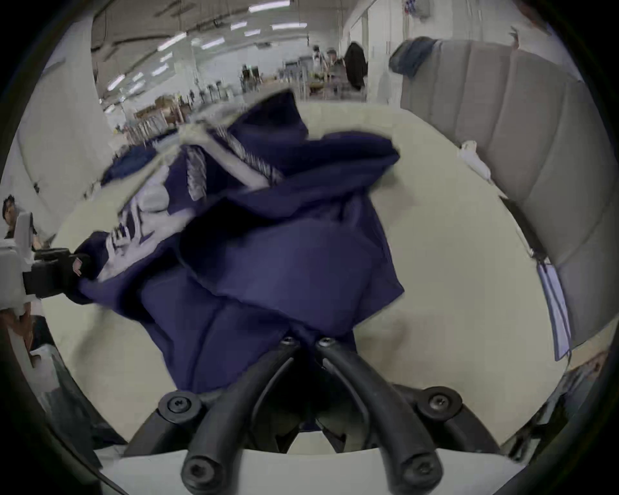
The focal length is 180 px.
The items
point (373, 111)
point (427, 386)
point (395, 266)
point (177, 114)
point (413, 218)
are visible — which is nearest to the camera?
point (427, 386)

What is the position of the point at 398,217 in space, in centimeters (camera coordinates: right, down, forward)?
(10.6, -3.7, 20.1)

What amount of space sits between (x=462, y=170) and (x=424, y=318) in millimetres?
356

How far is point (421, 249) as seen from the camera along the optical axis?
0.17 meters

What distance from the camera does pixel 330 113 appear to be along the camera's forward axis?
1.656 ft

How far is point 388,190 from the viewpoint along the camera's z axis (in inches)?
9.09

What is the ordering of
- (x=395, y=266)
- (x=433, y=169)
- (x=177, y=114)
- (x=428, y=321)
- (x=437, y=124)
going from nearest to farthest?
(x=428, y=321) < (x=395, y=266) < (x=433, y=169) < (x=437, y=124) < (x=177, y=114)

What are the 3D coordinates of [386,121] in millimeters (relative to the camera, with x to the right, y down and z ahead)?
(239, -395, 451)

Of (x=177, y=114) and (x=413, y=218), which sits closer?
(x=413, y=218)

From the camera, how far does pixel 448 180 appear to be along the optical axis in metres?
0.25

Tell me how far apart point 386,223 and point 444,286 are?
0.09 metres

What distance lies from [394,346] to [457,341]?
0.205 ft

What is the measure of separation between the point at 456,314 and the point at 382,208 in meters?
0.15

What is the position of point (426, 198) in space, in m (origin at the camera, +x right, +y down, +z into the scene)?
(0.166, -0.070, 0.220)

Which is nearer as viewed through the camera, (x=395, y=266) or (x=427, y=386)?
(x=427, y=386)

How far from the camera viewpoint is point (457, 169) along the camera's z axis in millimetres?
279

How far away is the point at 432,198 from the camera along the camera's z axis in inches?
8.69

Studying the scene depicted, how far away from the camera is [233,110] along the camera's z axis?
1.992 ft

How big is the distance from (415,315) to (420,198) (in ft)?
0.54

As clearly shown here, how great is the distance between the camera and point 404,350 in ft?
0.39

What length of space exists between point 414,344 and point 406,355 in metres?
0.01

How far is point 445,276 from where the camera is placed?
0.15 metres

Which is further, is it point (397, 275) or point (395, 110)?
point (395, 110)
